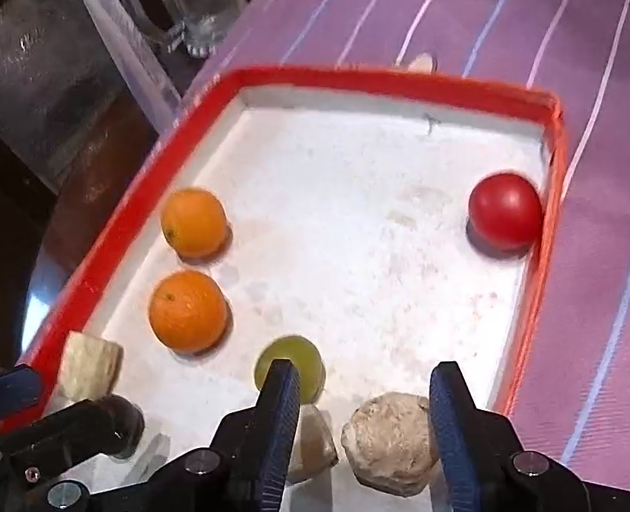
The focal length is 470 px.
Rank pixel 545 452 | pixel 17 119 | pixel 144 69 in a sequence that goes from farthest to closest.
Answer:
1. pixel 17 119
2. pixel 144 69
3. pixel 545 452

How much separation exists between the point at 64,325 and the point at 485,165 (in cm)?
22.7

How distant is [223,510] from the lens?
72mm

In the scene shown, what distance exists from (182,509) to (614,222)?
0.199m

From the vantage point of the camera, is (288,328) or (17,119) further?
(17,119)

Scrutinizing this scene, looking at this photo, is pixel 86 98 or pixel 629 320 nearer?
pixel 629 320

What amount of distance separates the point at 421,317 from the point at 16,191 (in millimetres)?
540

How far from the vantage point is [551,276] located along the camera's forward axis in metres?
0.175

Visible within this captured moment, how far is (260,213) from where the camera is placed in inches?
9.50

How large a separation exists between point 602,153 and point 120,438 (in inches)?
10.33

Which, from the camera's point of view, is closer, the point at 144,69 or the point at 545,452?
the point at 545,452

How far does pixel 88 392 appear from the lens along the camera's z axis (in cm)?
19.6

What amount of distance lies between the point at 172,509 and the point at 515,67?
27.1 cm

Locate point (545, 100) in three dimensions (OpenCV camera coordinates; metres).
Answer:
(0.107, -0.074, 0.191)

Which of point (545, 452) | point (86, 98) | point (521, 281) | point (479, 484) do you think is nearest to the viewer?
point (479, 484)

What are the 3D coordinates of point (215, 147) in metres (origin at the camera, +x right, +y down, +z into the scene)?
(-0.063, -0.067, 0.283)

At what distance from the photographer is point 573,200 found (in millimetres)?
191

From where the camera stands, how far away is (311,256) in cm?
21.7

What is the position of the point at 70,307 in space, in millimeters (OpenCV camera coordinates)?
(-126, 26, 216)

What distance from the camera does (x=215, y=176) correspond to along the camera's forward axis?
0.269 meters

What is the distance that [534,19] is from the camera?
248mm

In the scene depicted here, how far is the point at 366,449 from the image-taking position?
0.137m

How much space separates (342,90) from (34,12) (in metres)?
0.459
